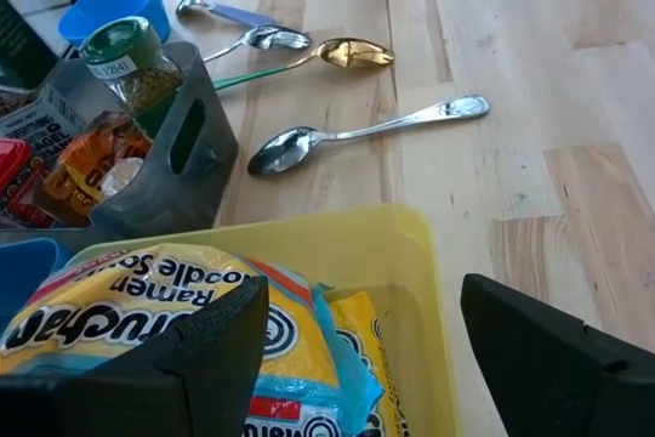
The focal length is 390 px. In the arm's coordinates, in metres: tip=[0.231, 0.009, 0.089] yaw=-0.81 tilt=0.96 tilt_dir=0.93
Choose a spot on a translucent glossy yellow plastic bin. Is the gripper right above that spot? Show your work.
Translucent glossy yellow plastic bin: pixel (360, 249)
Where the gripper would land: (402, 376)
Offset right in the image ≈ -0.011 m
Offset up in the image ≈ 0.053 m
Image right, in the arm's axes = (cos(yaw), sin(yaw)) = (cos(-0.81), sin(-0.81)) = (0.689, -0.724)
Image up, in the arm's axes = (-sin(yaw), cos(yaw)) = (0.724, 0.689)
Move = offset right × image right + offset up × image up = -0.011 × (0.689, -0.724) + 0.053 × (0.724, 0.689) = (0.031, 0.044) m
Goal = tip + move = (0.231, 0.009) + (0.031, 0.044) = (0.262, 0.053) m
Distance to move = √(0.031² + 0.044²) = 0.054 m
Lined up (within 0.02 m)? 0.054 ≥ 0.02, so no
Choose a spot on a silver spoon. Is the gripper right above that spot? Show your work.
Silver spoon: pixel (288, 147)
Where the gripper would land: (402, 376)
Offset right in the image ≈ -0.066 m
Offset up in the image ≈ 0.164 m
Image right, in the arm's axes = (cos(yaw), sin(yaw)) = (cos(-0.81), sin(-0.81)) = (0.689, -0.724)
Image up, in the arm's axes = (-sin(yaw), cos(yaw)) = (0.724, 0.689)
Move = offset right × image right + offset up × image up = -0.066 × (0.689, -0.724) + 0.164 × (0.724, 0.689) = (0.073, 0.161) m
Goal = tip + move = (0.231, 0.009) + (0.073, 0.161) = (0.304, 0.170) m
Distance to move = √(0.073² + 0.161²) = 0.177 m
Lined up (within 0.02 m)? 0.177 ≥ 0.02, so no
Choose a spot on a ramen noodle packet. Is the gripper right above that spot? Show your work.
Ramen noodle packet: pixel (107, 302)
Where the gripper would land: (402, 376)
Offset right in the image ≈ -0.087 m
Offset up in the image ≈ 0.006 m
Image right, in the arm's axes = (cos(yaw), sin(yaw)) = (cos(-0.81), sin(-0.81)) = (0.689, -0.724)
Image up, in the arm's axes = (-sin(yaw), cos(yaw)) = (0.724, 0.689)
Move = offset right × image right + offset up × image up = -0.087 × (0.689, -0.724) + 0.006 × (0.724, 0.689) = (-0.056, 0.067) m
Goal = tip + move = (0.231, 0.009) + (-0.056, 0.067) = (0.175, 0.076) m
Distance to move = √((-0.056)² + 0.067²) = 0.087 m
Lined up (within 0.02 m)? 0.087 ≥ 0.02, so no
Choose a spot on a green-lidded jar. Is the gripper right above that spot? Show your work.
Green-lidded jar: pixel (121, 52)
Where the gripper would land: (402, 376)
Offset right in the image ≈ -0.129 m
Offset up in the image ≈ 0.156 m
Image right, in the arm's axes = (cos(yaw), sin(yaw)) = (cos(-0.81), sin(-0.81)) = (0.689, -0.724)
Image up, in the arm's axes = (-sin(yaw), cos(yaw)) = (0.724, 0.689)
Move = offset right × image right + offset up × image up = -0.129 × (0.689, -0.724) + 0.156 × (0.724, 0.689) = (0.024, 0.201) m
Goal = tip + move = (0.231, 0.009) + (0.024, 0.201) = (0.255, 0.210) m
Distance to move = √(0.024² + 0.201²) = 0.202 m
Lined up (within 0.02 m)? 0.202 ≥ 0.02, so no
